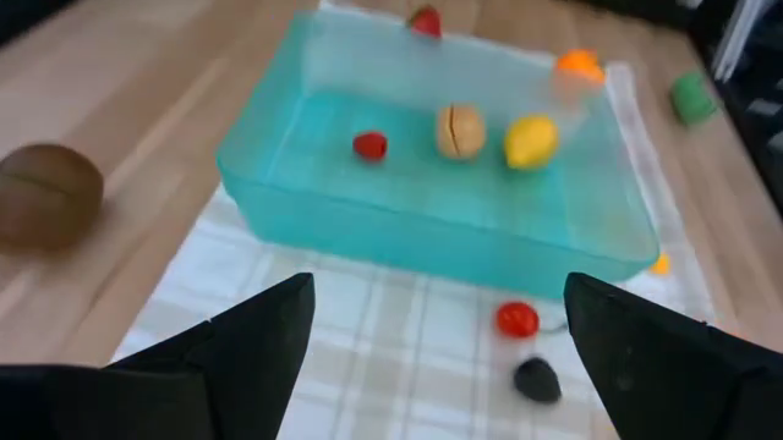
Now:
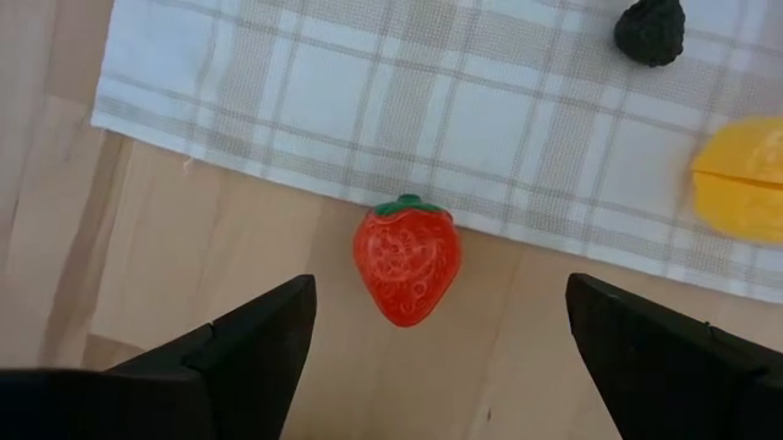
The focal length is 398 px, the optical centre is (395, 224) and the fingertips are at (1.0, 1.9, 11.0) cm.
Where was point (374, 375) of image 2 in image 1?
out of view
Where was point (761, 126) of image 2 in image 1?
out of view
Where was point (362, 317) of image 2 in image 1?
out of view
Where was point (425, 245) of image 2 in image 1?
out of view
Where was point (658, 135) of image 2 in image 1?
out of view
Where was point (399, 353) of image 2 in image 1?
out of view
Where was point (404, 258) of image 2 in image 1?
out of view
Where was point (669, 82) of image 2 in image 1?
[560, 417]
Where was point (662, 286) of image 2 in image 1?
out of view
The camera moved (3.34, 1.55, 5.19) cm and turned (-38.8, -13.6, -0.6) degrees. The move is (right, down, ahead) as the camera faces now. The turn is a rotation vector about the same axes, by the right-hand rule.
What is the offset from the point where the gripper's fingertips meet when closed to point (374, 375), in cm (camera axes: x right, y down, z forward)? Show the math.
In image 1: out of view, so can't triangulate
Depth by eye ≈ 18.1 cm
Right of the camera = (x - centre x) * depth / focal length = (374 - 395) * 18.1 / 398 = -1.0 cm
Down from the camera = (y - centre y) * depth / focal length = (375 - 224) * 18.1 / 398 = 6.9 cm
Offset = (right, down, depth) - fingertips = (-1.0, 6.9, 18.1) - (1.0, 1.9, 11.0) = (-2.0, 5.0, 7.1) cm
Between the fingers? no
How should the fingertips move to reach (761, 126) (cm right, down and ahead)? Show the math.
In image 1: out of view, so can't triangulate
Depth by eye ≈ 13.7 cm
Right of the camera ≈ 12.8 cm
Down from the camera ≈ -3.4 cm
Offset = (right, down, depth) - fingertips = (12.8, -3.4, 13.7) - (1.0, 1.9, 11.0) = (11.8, -5.3, 2.7) cm
Between the fingers? no
